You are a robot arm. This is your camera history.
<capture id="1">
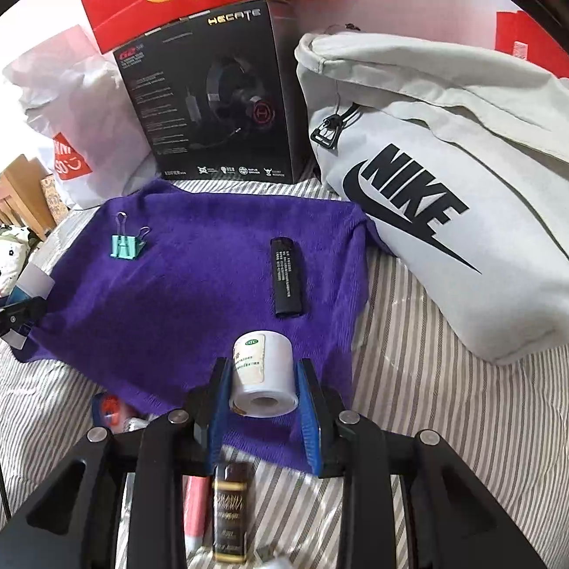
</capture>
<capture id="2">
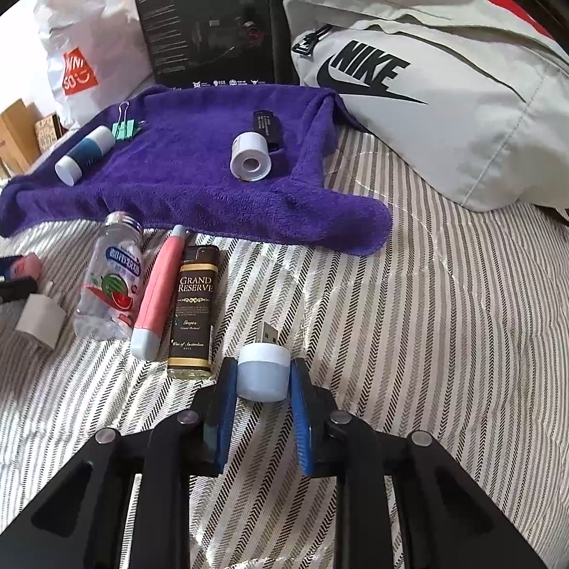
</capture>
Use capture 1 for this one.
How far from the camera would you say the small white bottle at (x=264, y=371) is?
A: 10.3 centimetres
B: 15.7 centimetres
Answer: A
